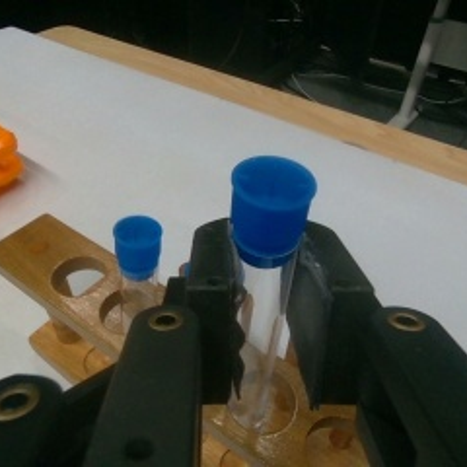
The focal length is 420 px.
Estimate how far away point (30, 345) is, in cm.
24.9
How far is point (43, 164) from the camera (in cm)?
38.4
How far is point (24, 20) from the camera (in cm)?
133.7
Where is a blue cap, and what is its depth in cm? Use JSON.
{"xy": [139, 230], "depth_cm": 14.4}
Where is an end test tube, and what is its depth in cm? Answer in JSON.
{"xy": [273, 181], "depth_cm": 6.8}
